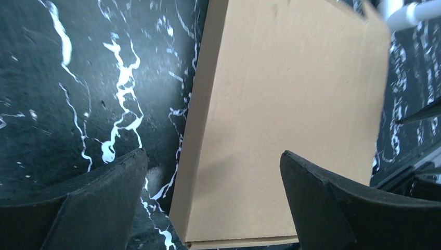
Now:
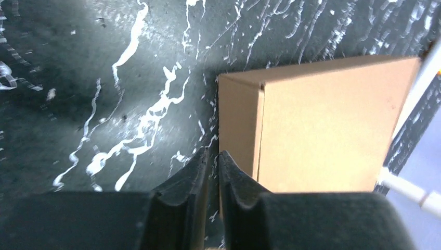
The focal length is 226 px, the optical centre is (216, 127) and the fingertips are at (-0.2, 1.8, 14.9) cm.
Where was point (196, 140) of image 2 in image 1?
[179, 89]
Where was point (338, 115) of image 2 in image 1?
out of view
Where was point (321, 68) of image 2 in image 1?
out of view
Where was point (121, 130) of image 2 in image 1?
[107, 115]
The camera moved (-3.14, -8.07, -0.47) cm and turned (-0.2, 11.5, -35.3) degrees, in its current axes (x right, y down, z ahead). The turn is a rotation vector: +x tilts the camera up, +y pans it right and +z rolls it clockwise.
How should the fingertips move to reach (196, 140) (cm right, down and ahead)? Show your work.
Match in image 1: (179, 89)
Lens distortion: small
Without the rotation = (179, 89) rotated by (0.2, -11.5, 35.3) degrees = (164, 58)
Shift in y = 58 - 140 = -82 px
Pixels from centre = 58 - 127 = -69 px
Depth = (focal length * move down - pixels from centre * move ahead) / shift = (226 * (-8.07) - (-69) * (-0.47)) / (-82) = (-1823.82 - 32.43) / (-82) = -1856.25 / (-82) = 22.6 cm
Right of the camera = (x - centre x) * depth / focal length = (196 - 216) * 22.6 / 226 = -2.0 cm
Down from the camera = (y - centre y) * depth / focal length = (140 - 127) * 22.6 / 226 = 1.3 cm
From the fingertips = (right, down, depth) - fingertips = (-2.0, 1.3, 22.6) - (-0.2, 1.8, 14.9) = (-1.8, -0.5, 7.7) cm
Between the fingers? no
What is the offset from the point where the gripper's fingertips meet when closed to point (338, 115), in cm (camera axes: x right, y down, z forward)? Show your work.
Match in image 1: out of view, so can't triangulate
Estimated depth ~ 23.5 cm
Right of the camera = (x - centre x) * depth / focal length = (338 - 216) * 23.5 / 226 = 12.7 cm
Down from the camera = (y - centre y) * depth / focal length = (115 - 127) * 23.5 / 226 = -1.2 cm
From the fingertips = (right, down, depth) - fingertips = (12.7, -1.2, 23.5) - (-0.2, 1.8, 14.9) = (12.9, -3.0, 8.6) cm
Between the fingers? no
